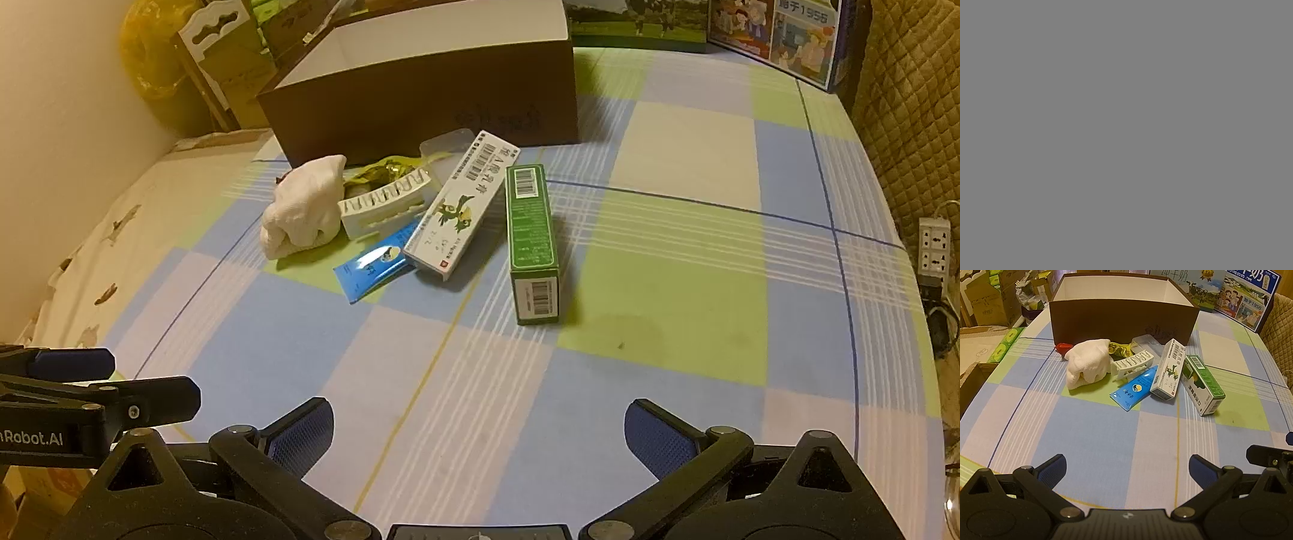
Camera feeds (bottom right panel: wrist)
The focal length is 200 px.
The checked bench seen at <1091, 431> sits 306mm from the camera.
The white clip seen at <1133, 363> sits 358mm from the camera.
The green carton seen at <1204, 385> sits 325mm from the camera.
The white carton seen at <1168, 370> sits 350mm from the camera.
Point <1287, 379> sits 818mm from the camera.
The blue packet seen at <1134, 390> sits 362mm from the camera.
